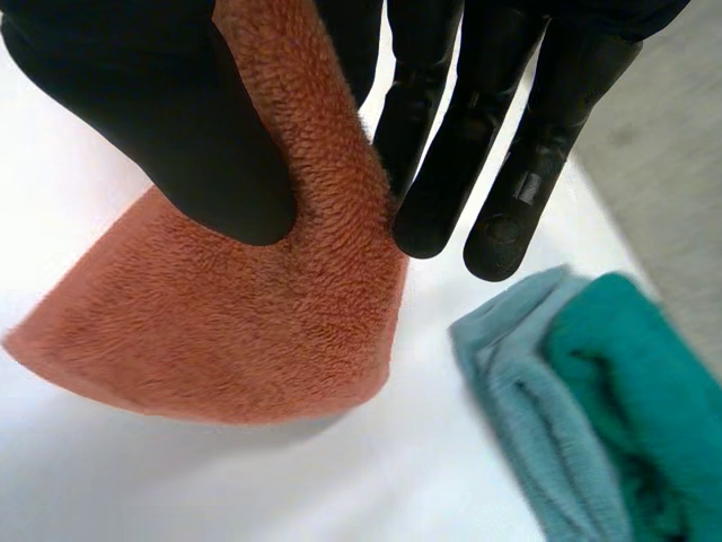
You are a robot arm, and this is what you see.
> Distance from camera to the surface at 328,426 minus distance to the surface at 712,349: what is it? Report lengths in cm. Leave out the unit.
-31.6
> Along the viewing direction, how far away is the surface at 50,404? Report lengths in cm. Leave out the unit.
21.8
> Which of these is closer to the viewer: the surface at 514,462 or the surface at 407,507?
surface at 407,507
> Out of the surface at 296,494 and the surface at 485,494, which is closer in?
surface at 296,494
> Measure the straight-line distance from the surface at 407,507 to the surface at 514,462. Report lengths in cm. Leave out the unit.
10.8
